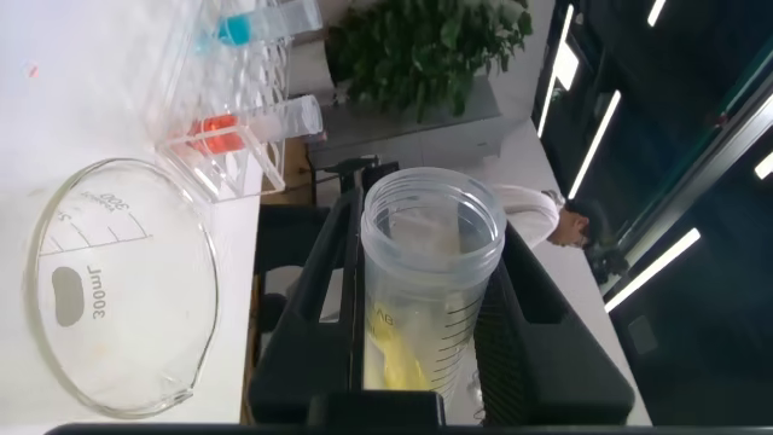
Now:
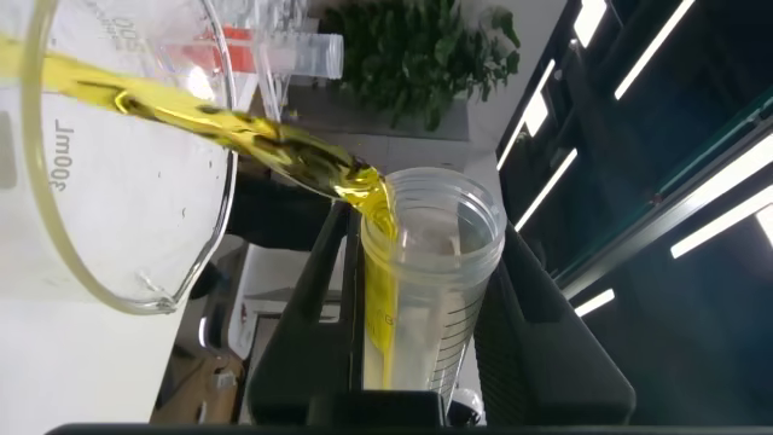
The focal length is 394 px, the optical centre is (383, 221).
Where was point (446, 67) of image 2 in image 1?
[456, 49]
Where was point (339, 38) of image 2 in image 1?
[309, 99]
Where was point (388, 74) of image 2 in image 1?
[401, 73]
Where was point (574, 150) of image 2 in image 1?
[616, 92]
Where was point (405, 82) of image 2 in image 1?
[420, 76]
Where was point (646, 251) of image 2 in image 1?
[726, 179]
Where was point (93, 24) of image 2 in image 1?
[109, 156]
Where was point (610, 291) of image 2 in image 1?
[694, 231]
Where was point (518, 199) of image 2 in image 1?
[568, 160]
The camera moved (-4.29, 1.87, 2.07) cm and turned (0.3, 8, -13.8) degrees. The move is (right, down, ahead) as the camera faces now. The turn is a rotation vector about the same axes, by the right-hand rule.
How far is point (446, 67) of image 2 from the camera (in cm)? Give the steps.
Match in image 1: (456, 49)
Lens distortion: small
Without the rotation = (456, 49) rotated by (-0.3, -8, 13.8) degrees = (438, 71)
Parallax in x = 438 - 446 = -8 px, too small to triangulate
Estimated depth ≈ 284.7 cm
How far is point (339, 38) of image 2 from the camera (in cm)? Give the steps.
Match in image 1: (309, 99)
Lens distortion: small
Without the rotation = (309, 99) rotated by (-0.3, -8, 13.8) degrees = (283, 76)
Parallax in x = 283 - 339 = -56 px
Pixels from centre = 283 - 383 = -100 px
Depth = (focal length * move right - pixels from centre * move ahead) / parallax = (394 * (-4.29) - (-100) * 2.07) / (-56) = (-1690.26 - (-207)) / (-56) = -1483.26 / (-56) = 26.5 cm
